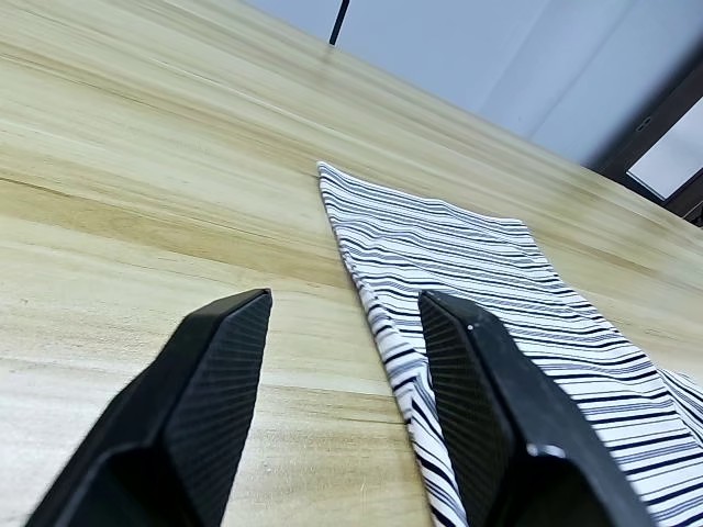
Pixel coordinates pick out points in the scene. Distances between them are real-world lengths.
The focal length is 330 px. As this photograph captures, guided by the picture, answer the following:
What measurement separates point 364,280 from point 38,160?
218 mm

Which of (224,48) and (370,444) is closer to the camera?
(370,444)

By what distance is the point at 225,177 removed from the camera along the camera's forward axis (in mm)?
266

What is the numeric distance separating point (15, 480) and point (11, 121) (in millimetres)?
228

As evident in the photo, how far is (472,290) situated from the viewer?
11.75 inches

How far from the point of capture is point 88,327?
6.00 inches

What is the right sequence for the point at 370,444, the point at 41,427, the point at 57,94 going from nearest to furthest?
1. the point at 41,427
2. the point at 370,444
3. the point at 57,94

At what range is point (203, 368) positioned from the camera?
0.200ft

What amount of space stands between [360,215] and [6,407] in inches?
10.02

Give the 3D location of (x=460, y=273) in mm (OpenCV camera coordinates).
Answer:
(99, -7, 308)

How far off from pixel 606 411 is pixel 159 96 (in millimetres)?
458

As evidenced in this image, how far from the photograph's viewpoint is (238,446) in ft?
0.252

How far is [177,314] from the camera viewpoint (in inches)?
6.88

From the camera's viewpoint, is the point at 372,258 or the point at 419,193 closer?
the point at 372,258

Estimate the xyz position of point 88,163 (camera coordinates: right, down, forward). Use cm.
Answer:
(-17.4, -7.8, 21.8)

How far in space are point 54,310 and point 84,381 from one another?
0.040m

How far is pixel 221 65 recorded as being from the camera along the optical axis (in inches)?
15.68

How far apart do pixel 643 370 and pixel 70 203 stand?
0.474m

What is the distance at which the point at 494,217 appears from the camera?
436 mm

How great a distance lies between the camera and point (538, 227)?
18.87 inches

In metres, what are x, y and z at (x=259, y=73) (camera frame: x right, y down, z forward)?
(-0.122, -0.271, 0.433)

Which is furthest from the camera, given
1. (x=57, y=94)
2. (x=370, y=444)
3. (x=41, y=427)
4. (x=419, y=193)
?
(x=419, y=193)
